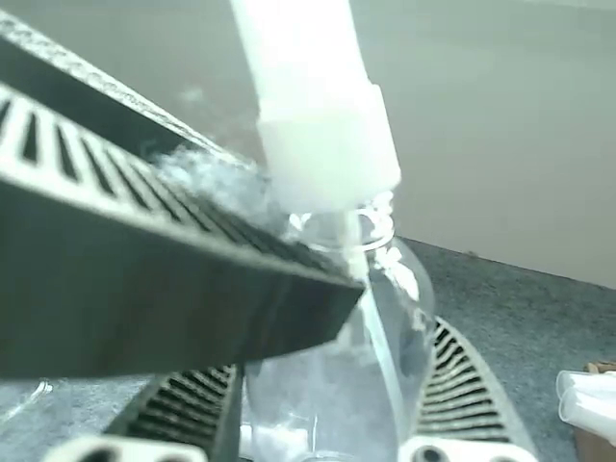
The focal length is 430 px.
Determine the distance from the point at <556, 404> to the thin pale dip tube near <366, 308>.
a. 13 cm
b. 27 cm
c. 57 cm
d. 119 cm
b
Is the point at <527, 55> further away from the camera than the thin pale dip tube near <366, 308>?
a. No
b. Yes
b
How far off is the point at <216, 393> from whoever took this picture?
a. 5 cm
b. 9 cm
b
